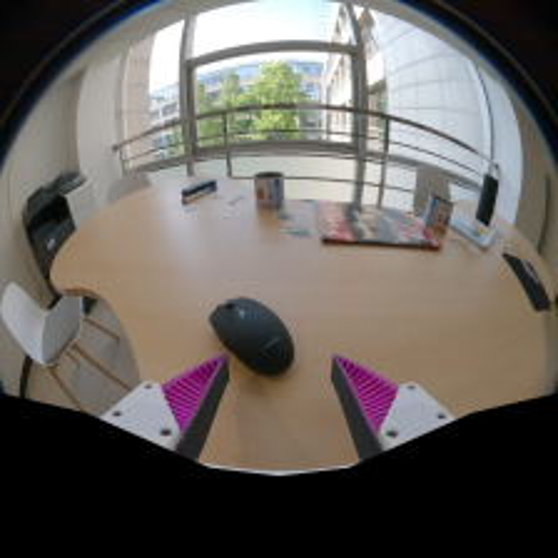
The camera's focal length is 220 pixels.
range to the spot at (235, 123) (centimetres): 142
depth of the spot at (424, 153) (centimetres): 132
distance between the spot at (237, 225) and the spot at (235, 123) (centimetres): 153
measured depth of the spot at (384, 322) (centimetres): 25
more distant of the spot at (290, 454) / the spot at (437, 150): spot at (437, 150)
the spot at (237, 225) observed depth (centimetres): 45
